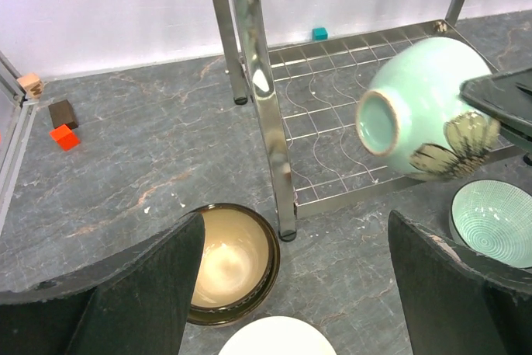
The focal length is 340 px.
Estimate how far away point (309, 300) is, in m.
0.379
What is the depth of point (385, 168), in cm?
48.6
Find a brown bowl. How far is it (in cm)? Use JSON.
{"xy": [240, 234], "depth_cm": 36.9}
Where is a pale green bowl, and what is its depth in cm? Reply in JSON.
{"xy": [500, 221], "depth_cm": 41.3}
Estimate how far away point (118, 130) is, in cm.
53.2
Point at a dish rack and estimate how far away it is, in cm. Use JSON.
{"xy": [304, 87], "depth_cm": 58.8}
